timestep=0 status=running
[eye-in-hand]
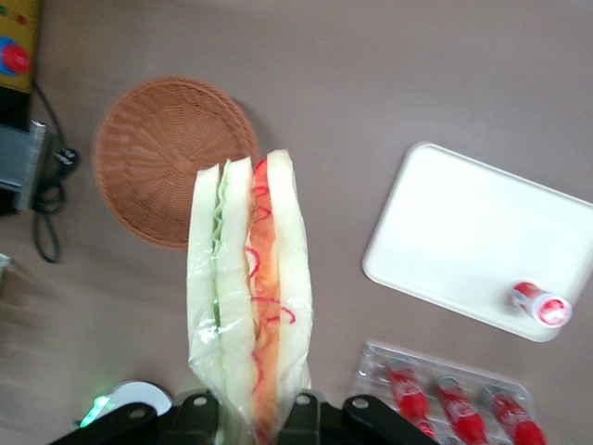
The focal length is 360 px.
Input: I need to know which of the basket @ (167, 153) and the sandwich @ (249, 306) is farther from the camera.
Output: basket
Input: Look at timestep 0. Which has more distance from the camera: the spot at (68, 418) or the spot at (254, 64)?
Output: spot at (68, 418)
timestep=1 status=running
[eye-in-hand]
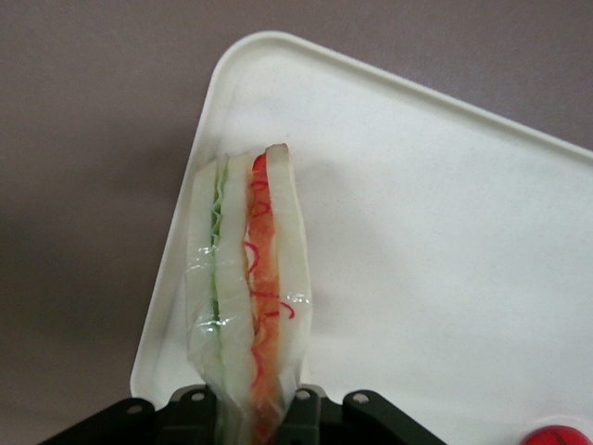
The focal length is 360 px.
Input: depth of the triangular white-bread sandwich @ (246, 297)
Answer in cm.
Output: 12.9
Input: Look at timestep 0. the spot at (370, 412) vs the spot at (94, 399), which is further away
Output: spot at (94, 399)
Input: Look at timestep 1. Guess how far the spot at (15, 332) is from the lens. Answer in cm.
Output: 25.5
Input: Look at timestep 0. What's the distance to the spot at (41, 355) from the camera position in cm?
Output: 74.5
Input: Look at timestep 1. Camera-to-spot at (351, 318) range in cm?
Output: 23.6
